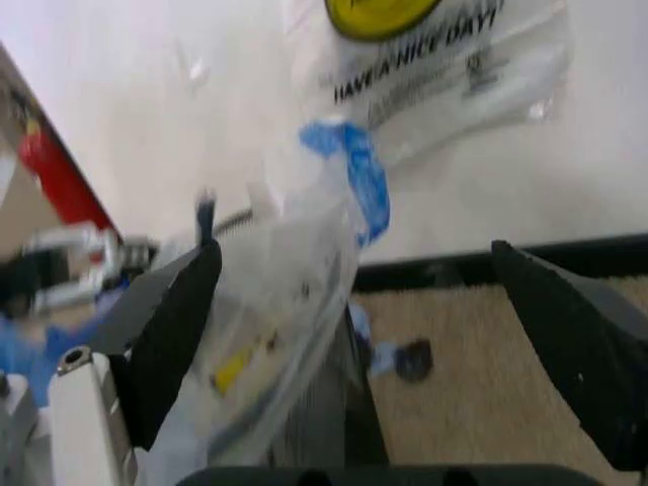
The depth of the spot at pixel (318, 24) is 42cm.
The depth of the spot at pixel (245, 109) is 54cm.
The depth of the spot at pixel (622, 64) is 36cm.
The depth of the spot at pixel (443, 109) is 43cm.
The depth of the spot at pixel (413, 265) is 57cm.
The depth of the spot at pixel (569, 236) is 46cm.
